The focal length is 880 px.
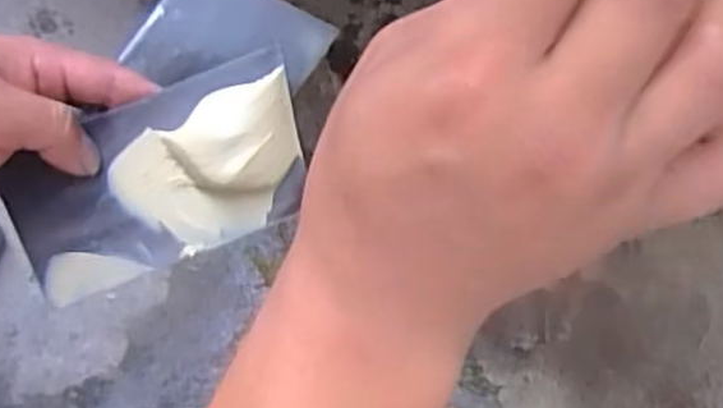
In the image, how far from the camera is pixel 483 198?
0.663ft

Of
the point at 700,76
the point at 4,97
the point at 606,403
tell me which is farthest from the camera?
the point at 606,403

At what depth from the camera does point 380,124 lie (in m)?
0.21

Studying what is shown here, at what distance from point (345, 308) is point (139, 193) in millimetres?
195

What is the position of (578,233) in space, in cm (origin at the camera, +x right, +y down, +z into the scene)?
(5.4, 0.7, 21.7)

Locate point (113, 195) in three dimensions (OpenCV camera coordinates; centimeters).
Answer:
(-11.1, -0.4, 39.2)

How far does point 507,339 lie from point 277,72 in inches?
18.12

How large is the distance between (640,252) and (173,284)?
17.30 inches

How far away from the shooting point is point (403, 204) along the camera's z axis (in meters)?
0.21

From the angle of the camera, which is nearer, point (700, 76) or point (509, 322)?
point (700, 76)

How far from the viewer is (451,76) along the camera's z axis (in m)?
0.19

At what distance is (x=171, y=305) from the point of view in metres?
0.79

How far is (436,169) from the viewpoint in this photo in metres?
0.20

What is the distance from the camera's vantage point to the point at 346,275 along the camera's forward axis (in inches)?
8.74

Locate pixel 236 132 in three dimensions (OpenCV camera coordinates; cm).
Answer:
(-5.5, -3.1, 38.7)

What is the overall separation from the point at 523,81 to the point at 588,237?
0.160 ft

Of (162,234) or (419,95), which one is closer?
(419,95)

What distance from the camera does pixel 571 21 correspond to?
19.6 cm

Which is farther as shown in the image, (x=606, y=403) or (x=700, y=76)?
(x=606, y=403)

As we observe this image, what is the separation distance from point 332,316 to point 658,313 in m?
0.66

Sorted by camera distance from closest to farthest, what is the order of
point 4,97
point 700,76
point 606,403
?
point 700,76 → point 4,97 → point 606,403

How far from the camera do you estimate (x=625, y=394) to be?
0.79 metres

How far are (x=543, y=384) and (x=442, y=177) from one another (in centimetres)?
61.8
